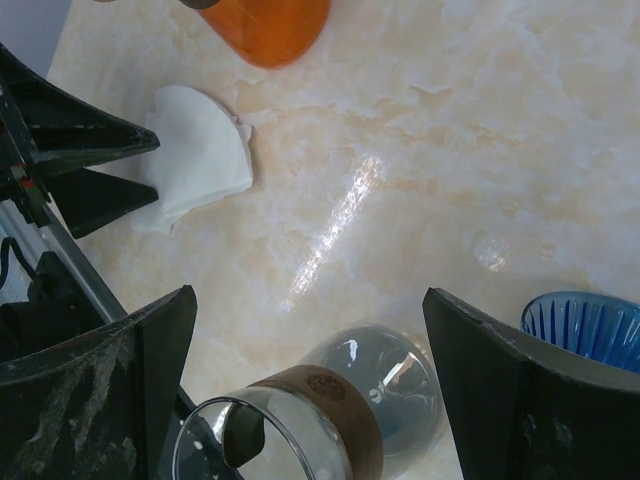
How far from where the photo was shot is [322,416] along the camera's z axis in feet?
0.50

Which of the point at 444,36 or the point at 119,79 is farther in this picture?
the point at 119,79

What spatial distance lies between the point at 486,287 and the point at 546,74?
120mm

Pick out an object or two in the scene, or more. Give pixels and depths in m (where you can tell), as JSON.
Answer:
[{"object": "blue ribbed dripper", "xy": [584, 321], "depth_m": 0.187}, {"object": "glass carafe", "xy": [330, 410]}]

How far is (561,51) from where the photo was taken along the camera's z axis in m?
0.21

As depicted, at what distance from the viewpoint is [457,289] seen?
9.04 inches

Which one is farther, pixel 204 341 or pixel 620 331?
pixel 204 341

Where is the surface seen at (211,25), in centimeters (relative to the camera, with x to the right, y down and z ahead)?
(-7.3, -14.7, 26.2)

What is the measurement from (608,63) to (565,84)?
2.0 centimetres

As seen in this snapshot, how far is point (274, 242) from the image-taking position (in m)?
0.30

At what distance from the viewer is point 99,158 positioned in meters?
0.26

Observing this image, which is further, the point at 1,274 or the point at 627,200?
the point at 1,274

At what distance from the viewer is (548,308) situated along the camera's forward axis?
0.604 feet

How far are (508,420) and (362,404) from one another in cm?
9.4

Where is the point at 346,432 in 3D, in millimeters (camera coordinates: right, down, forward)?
(10, 75, 154)

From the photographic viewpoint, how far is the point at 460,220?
0.755 feet

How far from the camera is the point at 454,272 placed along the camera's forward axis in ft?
0.76

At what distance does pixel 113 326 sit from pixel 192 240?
9.83 inches
